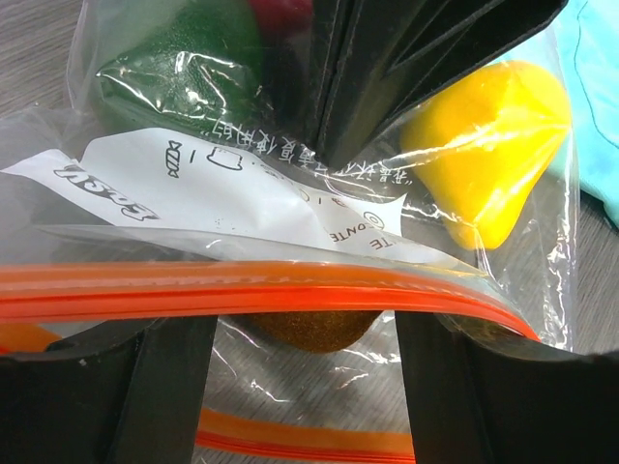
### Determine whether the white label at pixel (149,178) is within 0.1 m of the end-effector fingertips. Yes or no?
yes

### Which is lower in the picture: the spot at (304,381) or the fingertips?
the spot at (304,381)

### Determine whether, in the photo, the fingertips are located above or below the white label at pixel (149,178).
below

